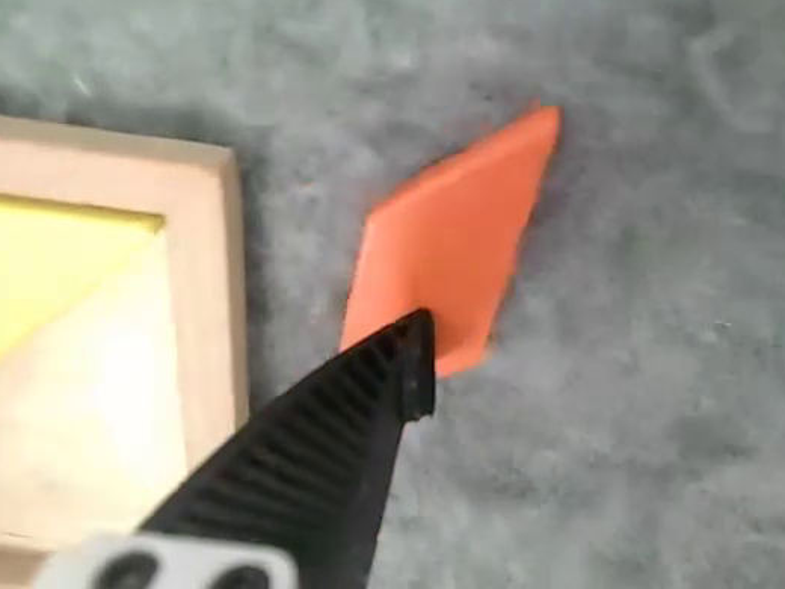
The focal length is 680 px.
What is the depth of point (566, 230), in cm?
12.0
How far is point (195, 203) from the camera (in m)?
0.110
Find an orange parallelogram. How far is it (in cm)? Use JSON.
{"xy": [446, 249], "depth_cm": 11.3}
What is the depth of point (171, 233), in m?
0.112
